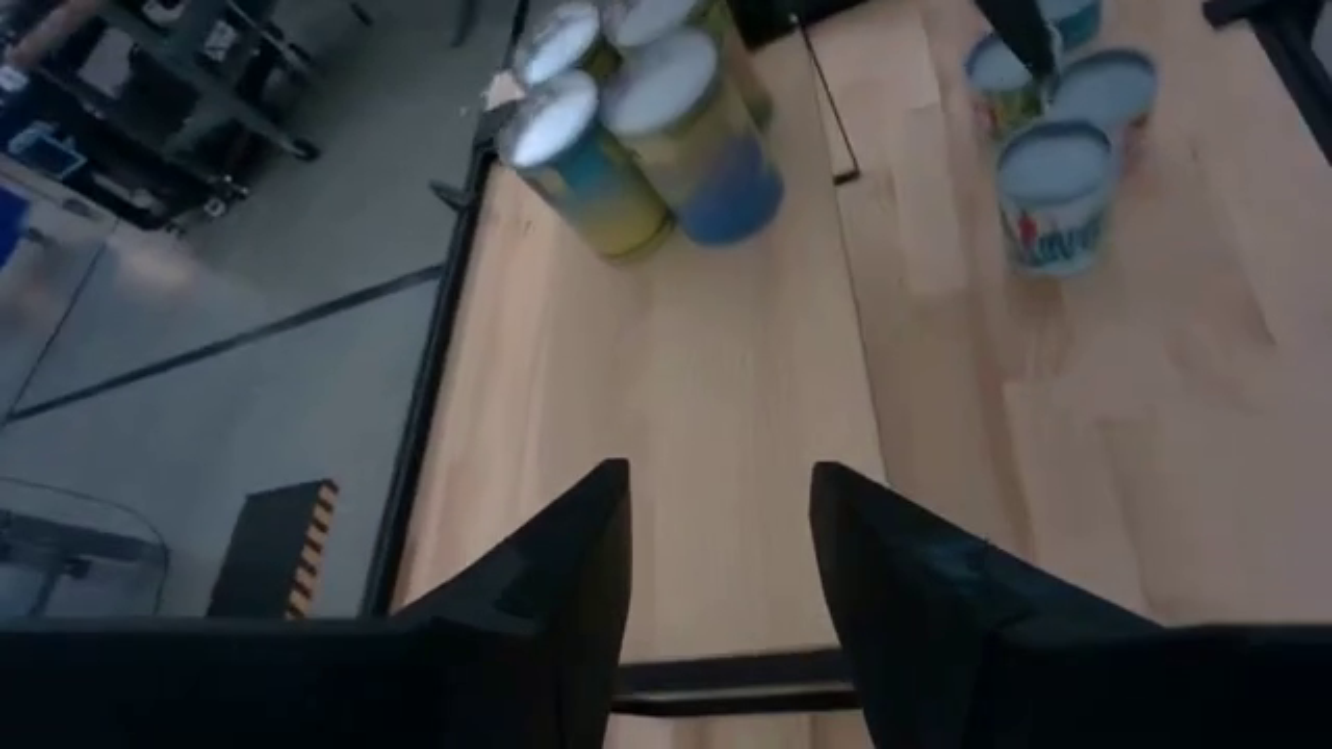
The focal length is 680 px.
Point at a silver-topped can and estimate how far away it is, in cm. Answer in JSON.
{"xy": [1056, 179], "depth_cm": 39.3}
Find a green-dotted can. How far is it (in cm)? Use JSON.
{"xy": [627, 32], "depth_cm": 36.7}
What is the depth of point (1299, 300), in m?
0.376
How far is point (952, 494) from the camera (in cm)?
42.0
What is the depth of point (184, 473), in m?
2.666
